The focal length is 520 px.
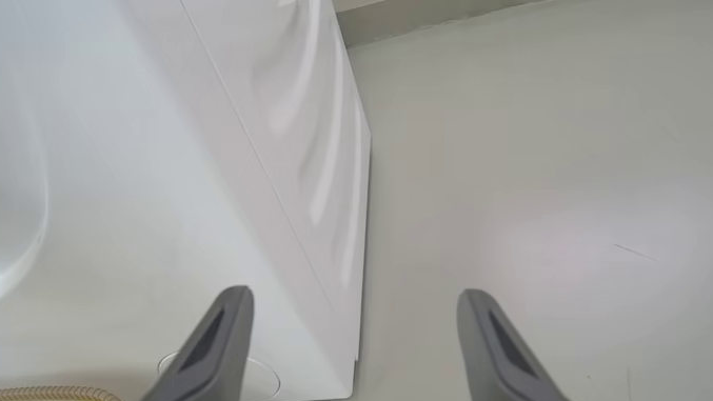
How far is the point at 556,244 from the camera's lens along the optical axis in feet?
1.721

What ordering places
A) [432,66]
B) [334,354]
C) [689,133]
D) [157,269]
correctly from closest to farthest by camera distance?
[157,269] → [334,354] → [689,133] → [432,66]

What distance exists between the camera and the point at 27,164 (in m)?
0.291

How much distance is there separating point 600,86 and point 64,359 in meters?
0.693

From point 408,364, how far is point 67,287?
11.42 inches

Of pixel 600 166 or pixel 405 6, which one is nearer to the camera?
pixel 600 166

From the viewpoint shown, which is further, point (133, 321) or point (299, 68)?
point (299, 68)

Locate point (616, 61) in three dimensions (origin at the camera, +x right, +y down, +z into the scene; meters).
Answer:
(0.359, -0.192, 0.726)

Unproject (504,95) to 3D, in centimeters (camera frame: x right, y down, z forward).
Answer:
(21.0, -14.8, 74.2)

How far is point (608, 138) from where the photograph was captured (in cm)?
61.7

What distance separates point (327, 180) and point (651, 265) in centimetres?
30.6

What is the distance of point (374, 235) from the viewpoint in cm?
60.6

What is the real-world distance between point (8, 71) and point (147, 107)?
0.071 metres

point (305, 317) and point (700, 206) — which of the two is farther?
point (700, 206)

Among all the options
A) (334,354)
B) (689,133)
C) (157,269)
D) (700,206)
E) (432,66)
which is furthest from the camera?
(432,66)

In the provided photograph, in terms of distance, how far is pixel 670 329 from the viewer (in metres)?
0.425

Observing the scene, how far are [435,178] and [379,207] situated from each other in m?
0.080

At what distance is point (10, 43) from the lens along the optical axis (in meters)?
0.232

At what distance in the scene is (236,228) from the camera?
0.988 ft

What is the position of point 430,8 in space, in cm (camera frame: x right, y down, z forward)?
(12.8, -33.3, 91.0)

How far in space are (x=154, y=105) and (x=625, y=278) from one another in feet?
1.399

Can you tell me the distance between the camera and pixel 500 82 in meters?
0.768

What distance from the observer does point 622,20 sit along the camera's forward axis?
0.797 meters
